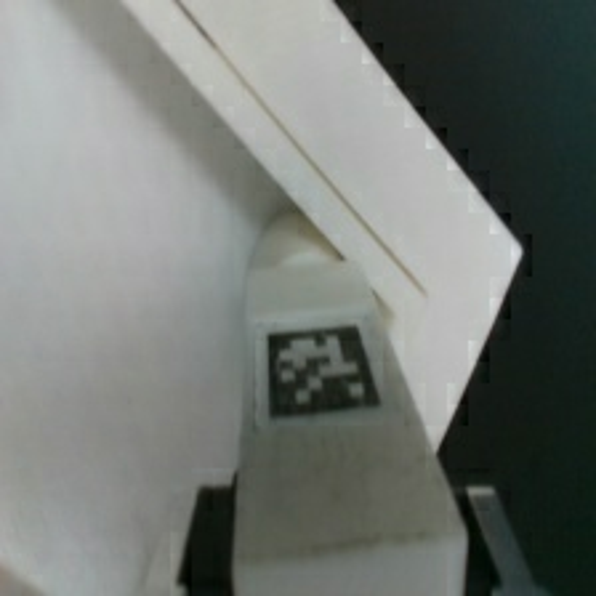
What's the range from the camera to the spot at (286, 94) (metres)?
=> That's 0.107 metres.
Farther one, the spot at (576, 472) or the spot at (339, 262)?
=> The spot at (576, 472) is the more distant one.
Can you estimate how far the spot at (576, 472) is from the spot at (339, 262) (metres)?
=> roughly 0.126 metres
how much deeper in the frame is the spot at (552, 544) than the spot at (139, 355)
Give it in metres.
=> Roughly 0.036 metres.
